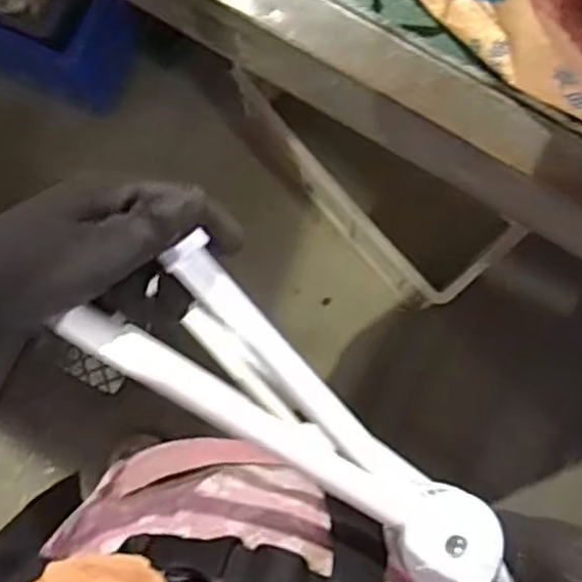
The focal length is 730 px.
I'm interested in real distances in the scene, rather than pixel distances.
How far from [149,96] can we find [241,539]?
4.327 feet

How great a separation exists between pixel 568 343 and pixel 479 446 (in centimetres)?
25.4

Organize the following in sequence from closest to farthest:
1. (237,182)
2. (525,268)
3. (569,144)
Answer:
(569,144) < (525,268) < (237,182)

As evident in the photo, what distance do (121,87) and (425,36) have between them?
110.1 centimetres

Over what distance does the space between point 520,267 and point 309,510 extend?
1.036 m

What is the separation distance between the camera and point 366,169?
144.0cm

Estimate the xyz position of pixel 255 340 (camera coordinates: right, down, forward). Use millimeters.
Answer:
(-18, 25, 370)

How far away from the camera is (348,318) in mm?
1422

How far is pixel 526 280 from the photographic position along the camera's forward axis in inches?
53.11

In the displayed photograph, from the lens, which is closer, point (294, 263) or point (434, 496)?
point (434, 496)

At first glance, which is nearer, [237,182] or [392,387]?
[392,387]

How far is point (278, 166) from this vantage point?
1.476m

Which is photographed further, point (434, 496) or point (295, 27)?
point (295, 27)

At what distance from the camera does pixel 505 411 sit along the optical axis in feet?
4.585

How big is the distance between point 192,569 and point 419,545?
0.105 meters

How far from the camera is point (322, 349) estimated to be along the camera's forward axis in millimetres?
1428

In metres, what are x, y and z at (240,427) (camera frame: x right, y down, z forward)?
(-0.024, 0.066, 0.363)

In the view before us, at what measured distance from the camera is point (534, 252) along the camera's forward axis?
133.0 cm

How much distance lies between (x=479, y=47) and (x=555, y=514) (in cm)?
106.6

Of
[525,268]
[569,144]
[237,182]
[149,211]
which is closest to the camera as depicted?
[149,211]

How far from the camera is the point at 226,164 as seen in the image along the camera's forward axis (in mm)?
1598

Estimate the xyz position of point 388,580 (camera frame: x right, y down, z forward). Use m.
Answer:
(0.049, 0.145, 0.379)

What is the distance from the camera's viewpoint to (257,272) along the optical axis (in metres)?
1.588
